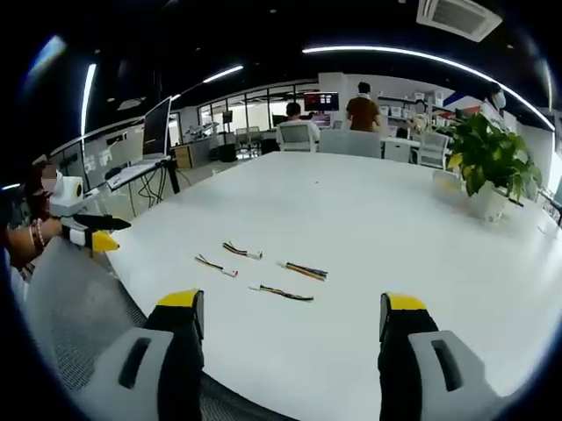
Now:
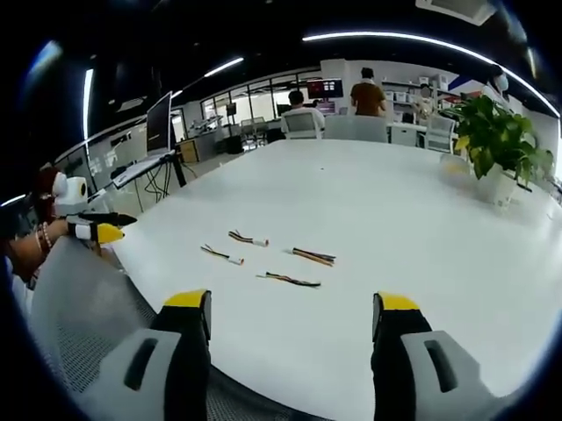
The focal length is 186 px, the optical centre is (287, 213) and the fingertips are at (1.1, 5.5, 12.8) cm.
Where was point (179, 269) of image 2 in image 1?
[172, 277]
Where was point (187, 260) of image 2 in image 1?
[180, 269]
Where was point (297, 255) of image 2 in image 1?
[290, 269]
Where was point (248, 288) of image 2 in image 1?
[242, 300]
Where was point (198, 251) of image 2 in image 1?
[191, 261]
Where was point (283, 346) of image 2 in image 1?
[277, 357]
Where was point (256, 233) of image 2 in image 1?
[250, 246]
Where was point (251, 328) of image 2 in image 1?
[246, 339]
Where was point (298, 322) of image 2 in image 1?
[291, 334]
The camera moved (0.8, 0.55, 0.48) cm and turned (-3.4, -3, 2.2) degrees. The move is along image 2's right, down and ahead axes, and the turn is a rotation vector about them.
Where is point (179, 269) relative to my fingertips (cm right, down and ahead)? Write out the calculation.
Same point in image 1: (172, 277)
Lens distortion: too large to triangulate
Estimated depth ≈ 27.6 cm
Right of the camera ≈ -19.0 cm
Down from the camera ≈ 9.9 cm
From the fingertips = (right, down, depth) - fingertips = (-19.0, 9.9, 27.6) - (1.1, 5.5, 12.8) = (-20.1, 4.4, 14.8) cm
If I closed now, would that point be between the fingertips? no
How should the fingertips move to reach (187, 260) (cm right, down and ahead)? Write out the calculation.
Same point in image 1: (180, 269)
Lens distortion: too large to triangulate
Estimated depth ≈ 29.5 cm
Right of the camera ≈ -18.2 cm
Down from the camera ≈ 8.7 cm
From the fingertips = (right, down, depth) - fingertips = (-18.2, 8.7, 29.5) - (1.1, 5.5, 12.8) = (-19.3, 3.2, 16.7) cm
If I closed now, would that point be between the fingertips? no
